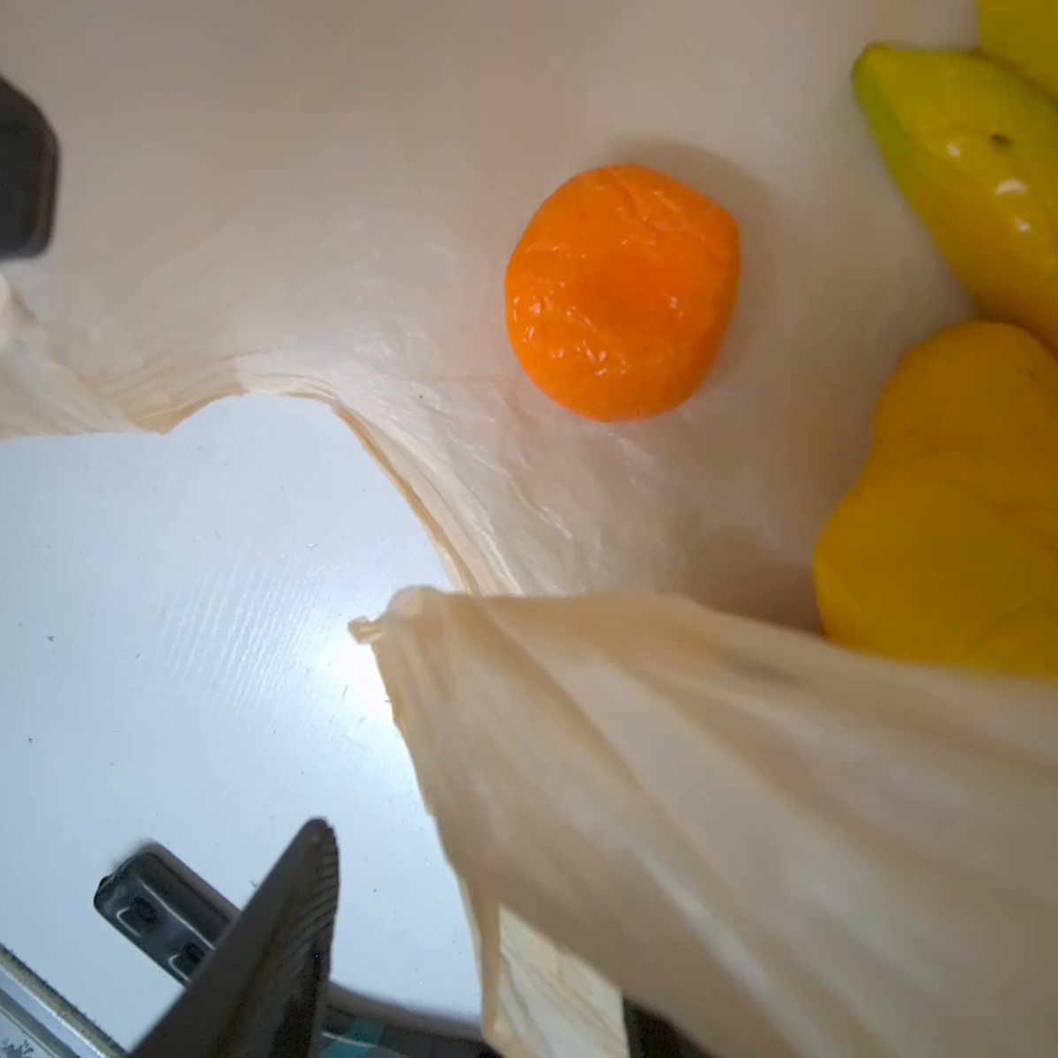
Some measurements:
In this image, is the orange tangerine at [623, 293] narrower than 0.04 metres? (Y/N) -> N
How far back from the lens is the yellow lemon at [1000, 522] in m? -> approximately 0.112 metres
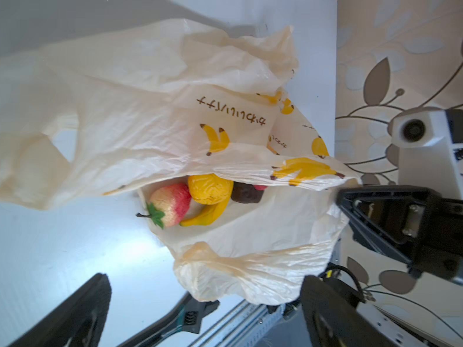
In this image, is the strawberry at [169, 206] narrower than 0.1 metres? (Y/N) -> Y
How far back from the lens is the strawberry at [169, 206] in m? -> approximately 0.255 metres
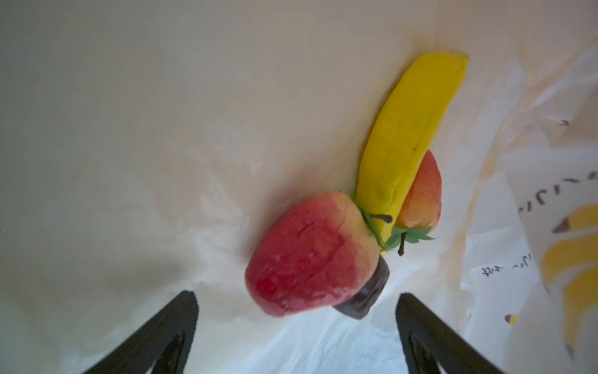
In this image, is the apple at [310, 256] narrower than 0.03 metres? (Y/N) -> N
How far back from the lens is the apple at [310, 256] in m? -> approximately 0.096 metres
